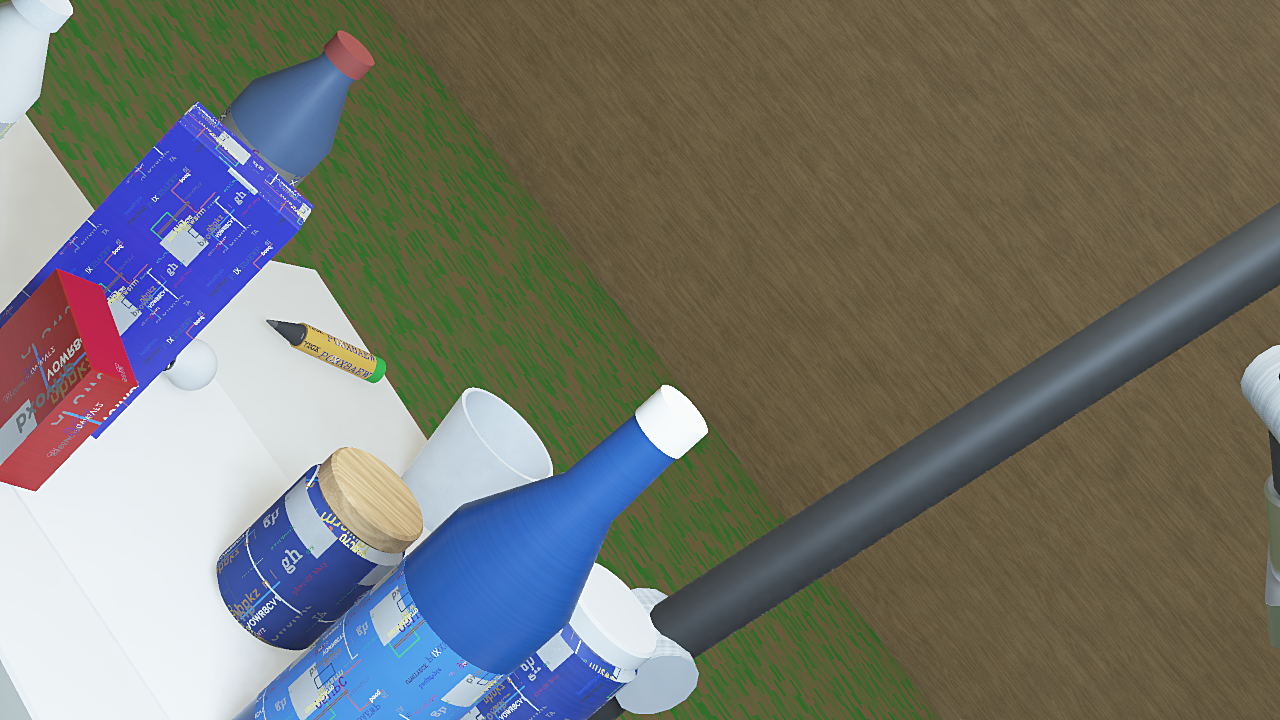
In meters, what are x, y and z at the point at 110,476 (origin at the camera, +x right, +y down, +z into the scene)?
(-0.291, 0.064, 1.125)

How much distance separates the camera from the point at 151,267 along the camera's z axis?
3.602 feet

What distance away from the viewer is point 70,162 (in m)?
3.022

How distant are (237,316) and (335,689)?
46.6cm

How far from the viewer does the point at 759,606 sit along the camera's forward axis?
121.5 centimetres

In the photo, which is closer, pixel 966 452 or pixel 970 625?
pixel 966 452

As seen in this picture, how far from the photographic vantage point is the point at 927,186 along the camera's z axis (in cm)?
420.1

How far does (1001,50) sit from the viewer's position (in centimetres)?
414.0

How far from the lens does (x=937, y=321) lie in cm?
419.3

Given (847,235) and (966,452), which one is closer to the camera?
(966,452)

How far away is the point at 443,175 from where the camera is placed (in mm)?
4217

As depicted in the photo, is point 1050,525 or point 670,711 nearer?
point 670,711

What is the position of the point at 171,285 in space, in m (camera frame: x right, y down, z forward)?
(-0.252, -0.040, 1.101)

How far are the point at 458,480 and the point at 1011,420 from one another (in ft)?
1.236

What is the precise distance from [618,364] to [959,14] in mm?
999

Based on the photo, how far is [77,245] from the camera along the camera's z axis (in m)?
1.095

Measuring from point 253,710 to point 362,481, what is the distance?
0.511 feet
